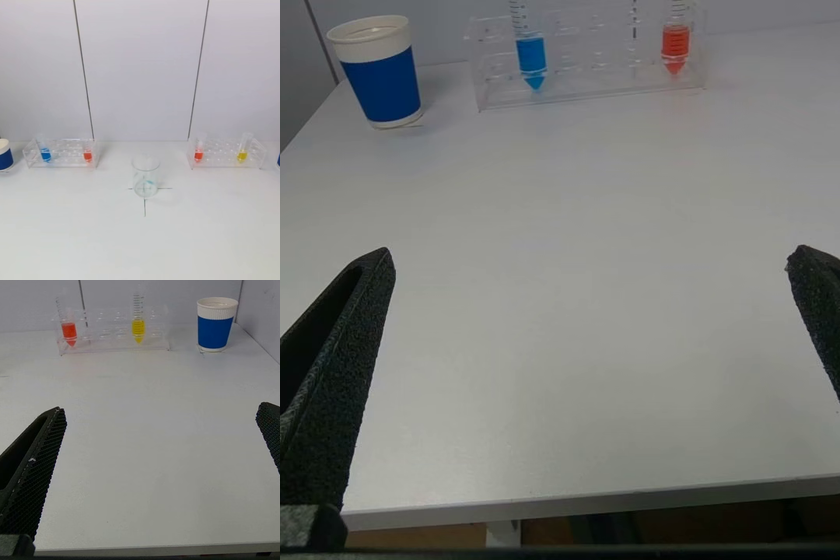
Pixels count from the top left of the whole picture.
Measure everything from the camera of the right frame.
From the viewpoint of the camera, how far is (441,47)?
662 millimetres

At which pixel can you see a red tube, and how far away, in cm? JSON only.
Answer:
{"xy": [674, 41], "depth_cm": 49.5}

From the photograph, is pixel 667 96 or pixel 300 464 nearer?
pixel 300 464

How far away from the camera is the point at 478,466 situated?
0.230 meters

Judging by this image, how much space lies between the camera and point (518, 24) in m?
0.624

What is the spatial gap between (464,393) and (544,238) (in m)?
0.133

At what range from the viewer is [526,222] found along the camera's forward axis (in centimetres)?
37.1

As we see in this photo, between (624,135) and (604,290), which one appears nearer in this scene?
(604,290)

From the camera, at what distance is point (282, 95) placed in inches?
29.00

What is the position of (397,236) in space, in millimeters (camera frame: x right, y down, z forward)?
(-123, -33, 377)

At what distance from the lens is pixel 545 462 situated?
22.9 cm

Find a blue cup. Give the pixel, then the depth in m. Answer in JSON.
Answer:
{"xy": [378, 72], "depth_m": 0.482}

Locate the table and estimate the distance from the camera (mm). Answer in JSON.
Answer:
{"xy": [561, 326], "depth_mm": 291}

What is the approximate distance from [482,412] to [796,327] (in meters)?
0.172

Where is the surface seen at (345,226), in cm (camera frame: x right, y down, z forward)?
(-17.0, -4.2, 39.4)

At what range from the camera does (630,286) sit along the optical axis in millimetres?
309

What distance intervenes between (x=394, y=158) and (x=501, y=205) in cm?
14.9

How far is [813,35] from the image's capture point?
0.609 m

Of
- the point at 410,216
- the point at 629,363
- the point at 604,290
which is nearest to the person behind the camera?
the point at 629,363

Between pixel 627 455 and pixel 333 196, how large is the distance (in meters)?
0.342

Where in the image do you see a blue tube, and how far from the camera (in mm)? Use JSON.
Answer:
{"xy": [531, 60], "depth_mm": 528}
